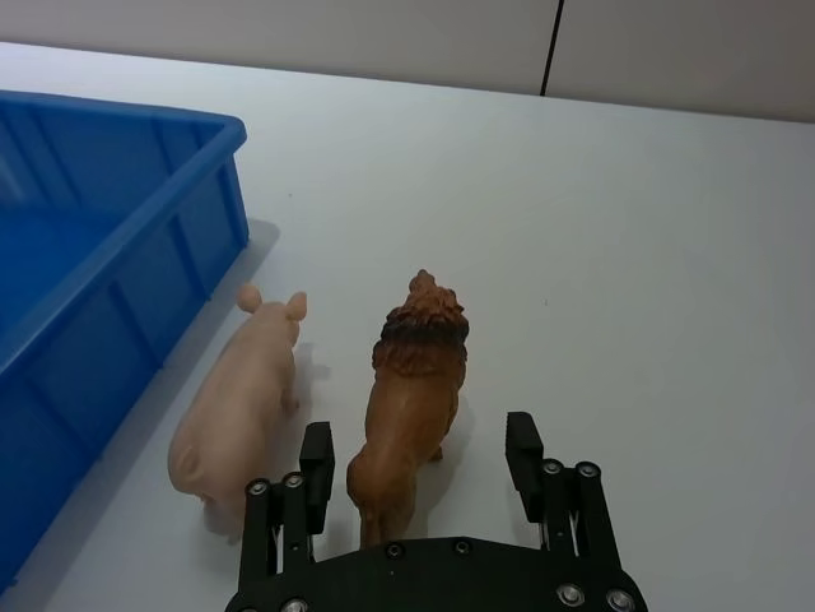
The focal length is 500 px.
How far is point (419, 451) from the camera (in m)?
0.16
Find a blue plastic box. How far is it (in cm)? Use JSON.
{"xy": [140, 239], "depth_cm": 20.2}
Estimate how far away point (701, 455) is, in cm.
21.5
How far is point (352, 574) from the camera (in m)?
0.11
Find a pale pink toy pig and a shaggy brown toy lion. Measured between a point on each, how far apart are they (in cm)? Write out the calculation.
Pale pink toy pig: pixel (219, 446), depth: about 15.8 cm
Shaggy brown toy lion: pixel (420, 353), depth: about 17.0 cm
Difference in the image plane: about 7.0 cm
Depth difference = 17.0 - 15.8 = 1.2 cm
Total distance = sqrt(difference in the image plane^2 + depth difference^2) = sqrt(7.0^2 + 1.2^2) = 7.1 cm
